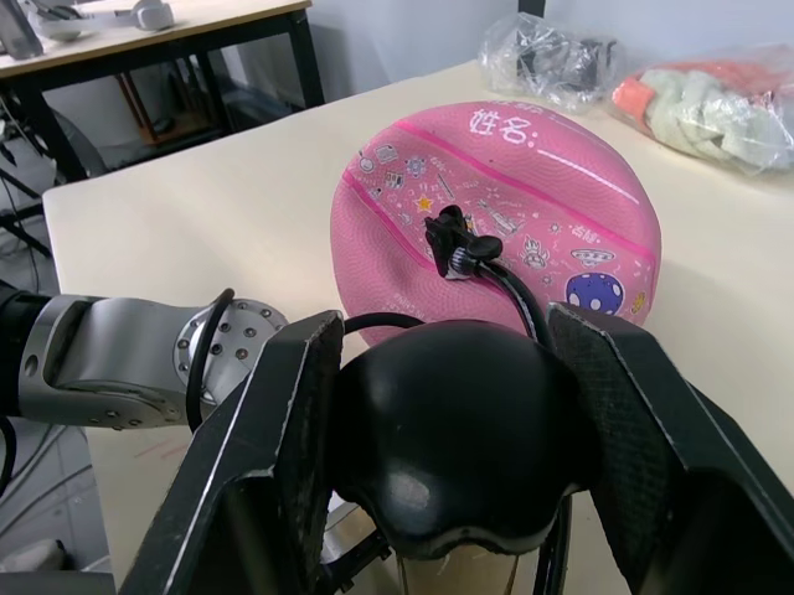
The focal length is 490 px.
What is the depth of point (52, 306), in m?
0.218
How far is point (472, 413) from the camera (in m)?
0.070
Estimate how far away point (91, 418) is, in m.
0.214
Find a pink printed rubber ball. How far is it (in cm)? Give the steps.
Location: (536, 182)
Edges: (331, 216), (655, 216)
Span in pixels = 655 − 331 = 324 px
Real span ≈ 15.3 cm
Depth = focal length × real span ÷ span in pixels = 490 × 15.3 ÷ 324 = 23.1 cm
